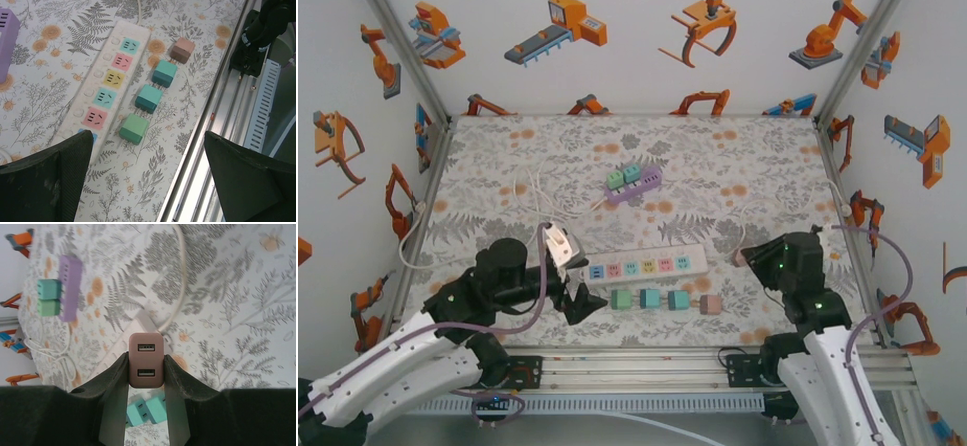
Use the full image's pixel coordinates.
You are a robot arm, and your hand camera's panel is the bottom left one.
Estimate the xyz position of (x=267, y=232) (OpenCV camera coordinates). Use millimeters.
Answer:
(117, -101, 178)

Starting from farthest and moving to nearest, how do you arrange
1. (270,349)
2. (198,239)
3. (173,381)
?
1. (198,239)
2. (270,349)
3. (173,381)

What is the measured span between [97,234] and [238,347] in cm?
32.7

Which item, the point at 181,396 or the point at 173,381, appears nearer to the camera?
the point at 181,396

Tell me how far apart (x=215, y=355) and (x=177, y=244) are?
6.18 inches

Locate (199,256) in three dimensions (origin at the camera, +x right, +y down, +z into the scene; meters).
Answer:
(0.064, -0.098, 0.228)

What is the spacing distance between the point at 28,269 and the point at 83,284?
0.383 meters

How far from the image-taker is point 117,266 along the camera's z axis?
0.333m

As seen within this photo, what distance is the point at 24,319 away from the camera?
0.800 m

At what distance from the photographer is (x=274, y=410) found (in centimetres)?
3.3

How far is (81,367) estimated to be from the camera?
1.671ft

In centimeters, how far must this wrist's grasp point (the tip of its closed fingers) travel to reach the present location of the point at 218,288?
13.4

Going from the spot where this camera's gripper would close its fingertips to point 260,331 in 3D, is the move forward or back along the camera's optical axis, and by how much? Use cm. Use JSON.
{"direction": "forward", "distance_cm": 4.9}

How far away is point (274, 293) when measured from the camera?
0.602ft

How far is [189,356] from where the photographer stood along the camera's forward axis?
265 millimetres

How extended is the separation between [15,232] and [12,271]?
169 millimetres

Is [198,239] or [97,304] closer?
[198,239]

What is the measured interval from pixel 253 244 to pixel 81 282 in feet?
1.172

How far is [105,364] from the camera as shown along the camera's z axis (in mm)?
365

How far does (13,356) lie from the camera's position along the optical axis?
84.9 cm

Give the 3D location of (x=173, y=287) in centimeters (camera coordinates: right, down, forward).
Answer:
(3.6, -6.8, 26.2)

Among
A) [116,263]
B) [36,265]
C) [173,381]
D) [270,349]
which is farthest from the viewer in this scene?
[36,265]

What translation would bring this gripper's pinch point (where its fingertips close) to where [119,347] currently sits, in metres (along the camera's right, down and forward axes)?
(-0.051, 0.005, 0.174)

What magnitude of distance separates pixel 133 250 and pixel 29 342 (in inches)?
29.73

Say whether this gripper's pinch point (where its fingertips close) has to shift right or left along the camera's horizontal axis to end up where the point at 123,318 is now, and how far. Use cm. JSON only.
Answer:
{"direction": "left", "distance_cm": 4.6}

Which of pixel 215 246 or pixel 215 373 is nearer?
pixel 215 246

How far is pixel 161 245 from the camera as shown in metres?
0.263
